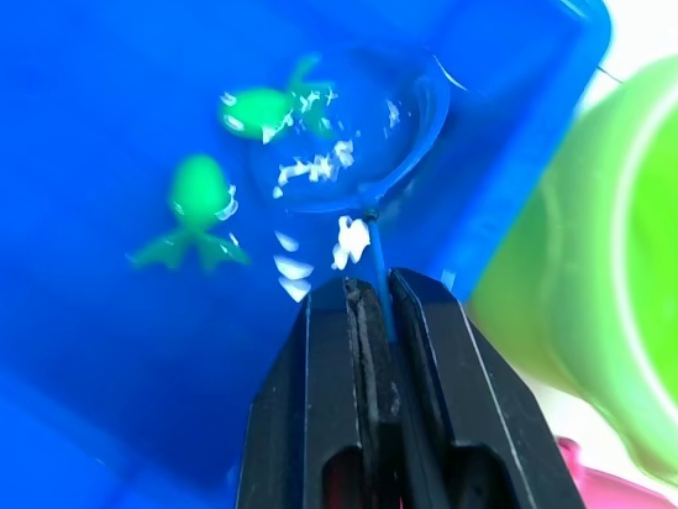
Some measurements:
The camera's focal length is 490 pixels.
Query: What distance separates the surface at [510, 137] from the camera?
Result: 12.5 centimeters
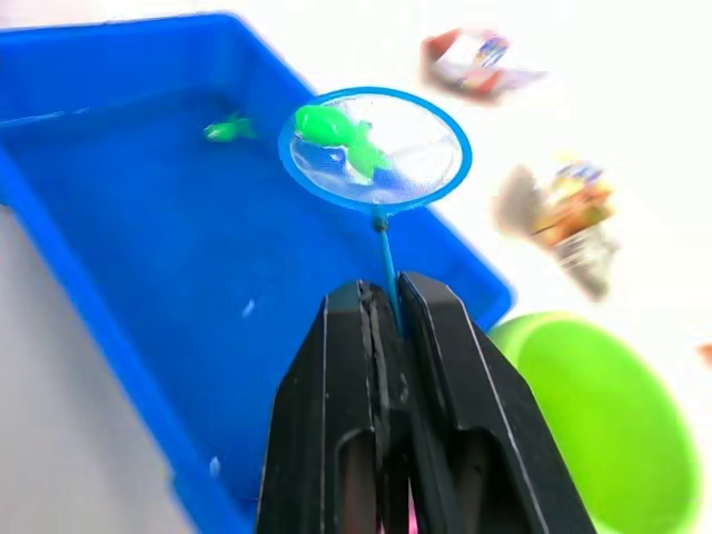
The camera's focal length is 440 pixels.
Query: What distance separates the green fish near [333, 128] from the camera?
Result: 18.0 centimeters
